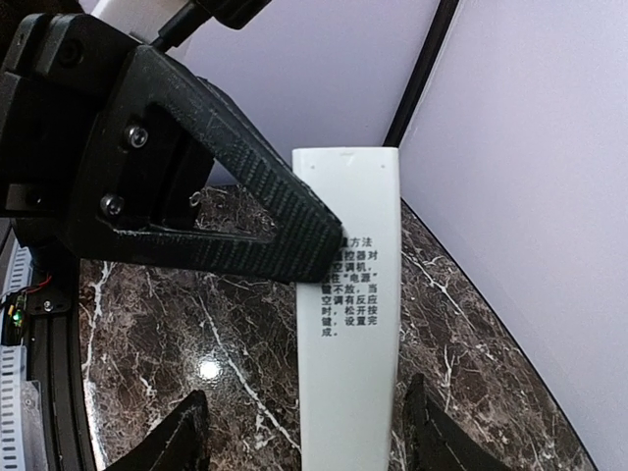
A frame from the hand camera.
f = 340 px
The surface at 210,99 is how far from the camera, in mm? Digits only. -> 78
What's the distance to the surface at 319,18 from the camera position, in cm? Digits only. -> 54.4
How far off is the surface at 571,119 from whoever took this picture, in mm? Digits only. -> 434
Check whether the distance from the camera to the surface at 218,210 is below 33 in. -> yes
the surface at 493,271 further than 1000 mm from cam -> no
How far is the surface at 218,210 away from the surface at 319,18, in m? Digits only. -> 0.415
